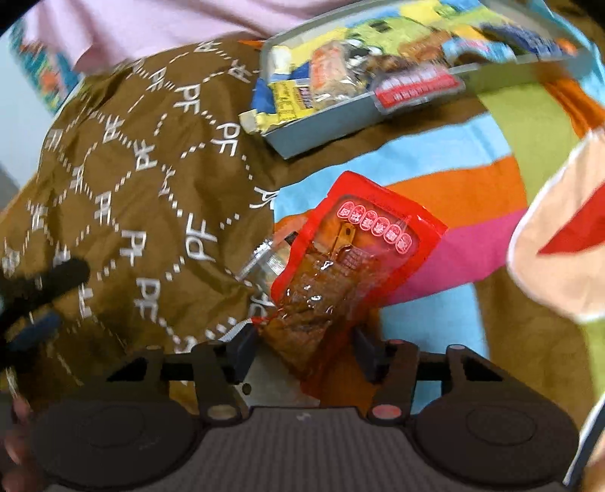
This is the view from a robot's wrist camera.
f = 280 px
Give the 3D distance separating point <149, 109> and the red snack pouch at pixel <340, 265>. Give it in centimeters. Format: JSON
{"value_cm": 26.2}

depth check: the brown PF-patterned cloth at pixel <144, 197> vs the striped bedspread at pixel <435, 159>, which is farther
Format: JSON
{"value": "brown PF-patterned cloth"}

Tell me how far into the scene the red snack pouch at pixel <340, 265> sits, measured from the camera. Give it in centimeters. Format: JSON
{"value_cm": 13.7}

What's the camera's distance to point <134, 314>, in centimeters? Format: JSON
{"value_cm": 19.0}

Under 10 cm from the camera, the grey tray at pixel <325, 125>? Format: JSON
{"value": false}

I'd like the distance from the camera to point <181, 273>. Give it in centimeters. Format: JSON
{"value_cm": 19.7}

